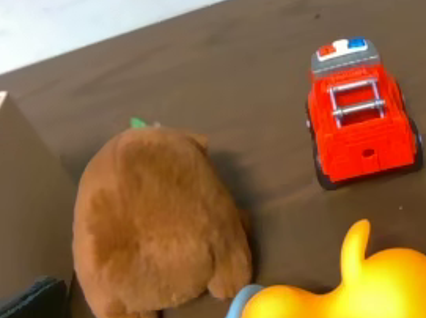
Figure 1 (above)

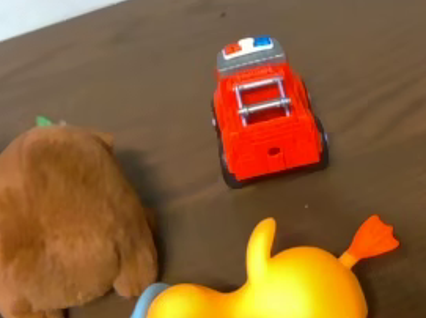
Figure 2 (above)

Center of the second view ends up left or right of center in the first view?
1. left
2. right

2

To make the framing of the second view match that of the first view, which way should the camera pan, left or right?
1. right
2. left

2

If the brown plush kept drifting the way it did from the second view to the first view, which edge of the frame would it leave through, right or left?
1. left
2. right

2

